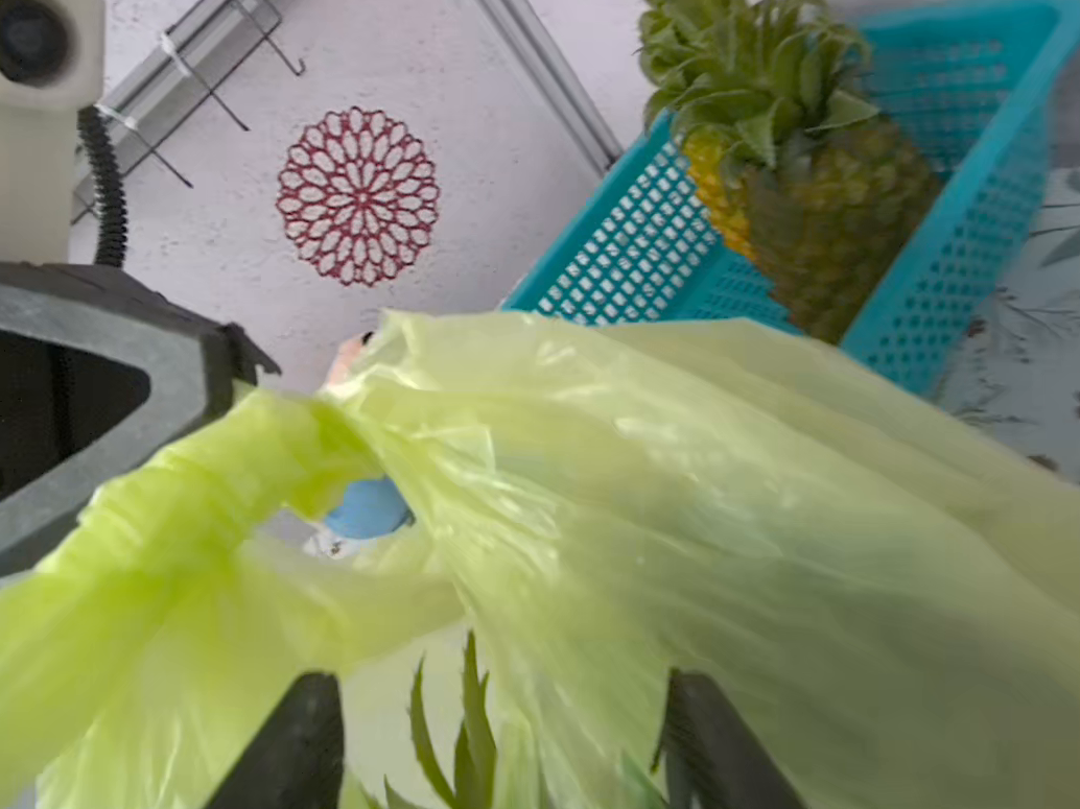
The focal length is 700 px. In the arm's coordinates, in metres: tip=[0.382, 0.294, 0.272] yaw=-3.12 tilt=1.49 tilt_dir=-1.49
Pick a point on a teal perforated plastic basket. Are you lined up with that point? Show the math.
Teal perforated plastic basket: pixel (963, 214)
Going straight down, the gripper lands at: (605, 798)
Error right in the picture ≈ 0.136 m
Error up in the picture ≈ 0.222 m
Picture right, in the arm's axes = (cos(yaw), sin(yaw)) = (cos(-3.12), sin(-3.12)) = (-1.000, -0.022)
Picture up, in the arm's axes = (-sin(yaw), cos(yaw)) = (0.022, -1.000)
Move = error right * picture right + error up * picture up = 0.136 * (-1.000, -0.022) + 0.222 * (0.022, -1.000) = (-0.131, -0.225) m
New position = tip + move = (0.382, 0.294) + (-0.131, -0.225) = (0.251, 0.069) m
Length of the move = sqrt((-0.131)^2 + (-0.225)^2) = 0.260 m
Lined up (within 0.02 m)? 0.260 >= 0.02, so no
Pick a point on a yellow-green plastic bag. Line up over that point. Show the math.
Yellow-green plastic bag: pixel (204, 485)
Going straight down, the gripper lands at: (605, 798)
Error right in the picture ≈ -0.032 m
Error up in the picture ≈ 0.028 m
Picture right, in the arm's axes = (cos(yaw), sin(yaw)) = (cos(-3.12), sin(-3.12)) = (-1.000, -0.022)
Picture up, in the arm's axes = (-sin(yaw), cos(yaw)) = (0.022, -1.000)
Move = error right * picture right + error up * picture up = -0.032 * (-1.000, -0.022) + 0.028 * (0.022, -1.000) = (0.033, -0.027) m
New position = tip + move = (0.382, 0.294) + (0.033, -0.027) = (0.415, 0.267) m
Length of the move = sqrt(0.033^2 + (-0.027)^2) = 0.043 m
Lined up before moving (within 0.02 m)? 0.043 >= 0.02, so no
